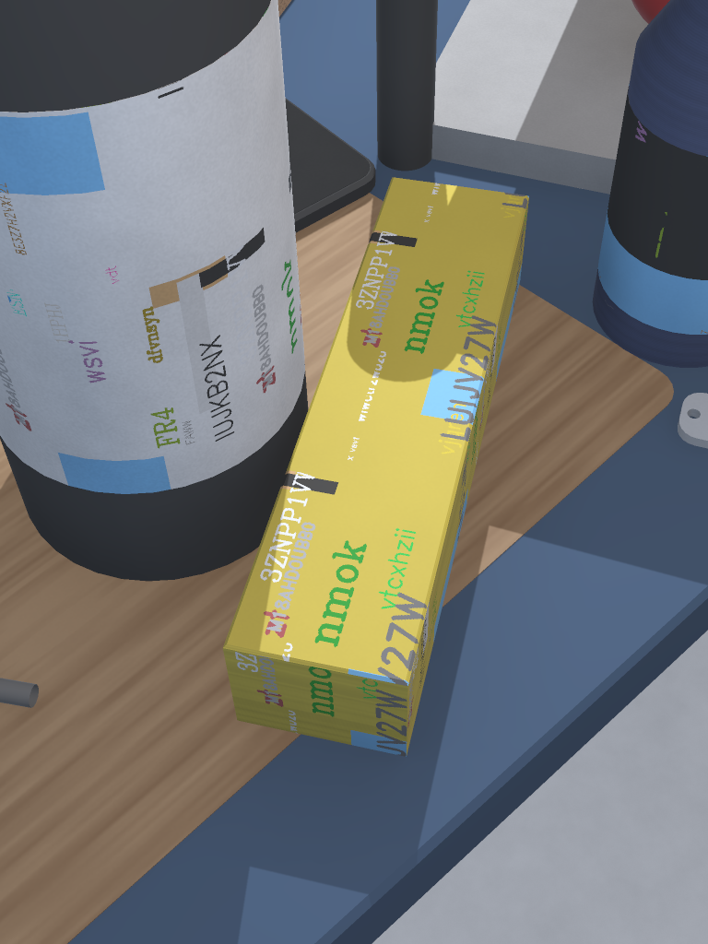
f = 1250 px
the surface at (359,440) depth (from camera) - 33 cm.
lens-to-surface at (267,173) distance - 28 cm.
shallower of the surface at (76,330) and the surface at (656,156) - The surface at (76,330).
